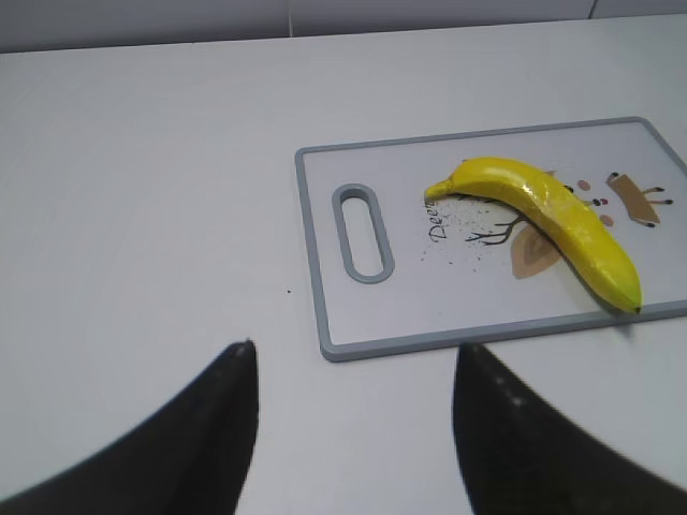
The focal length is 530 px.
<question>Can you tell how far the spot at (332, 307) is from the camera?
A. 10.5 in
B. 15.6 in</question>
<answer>B</answer>
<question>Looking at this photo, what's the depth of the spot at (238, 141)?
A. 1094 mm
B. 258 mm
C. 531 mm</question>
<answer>C</answer>
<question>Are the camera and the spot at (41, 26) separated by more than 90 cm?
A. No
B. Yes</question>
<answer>A</answer>
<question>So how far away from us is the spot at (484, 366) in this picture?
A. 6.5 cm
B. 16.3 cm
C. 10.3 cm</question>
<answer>C</answer>
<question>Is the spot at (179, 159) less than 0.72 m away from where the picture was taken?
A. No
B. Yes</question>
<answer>B</answer>
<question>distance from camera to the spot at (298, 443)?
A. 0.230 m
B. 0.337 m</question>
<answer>B</answer>
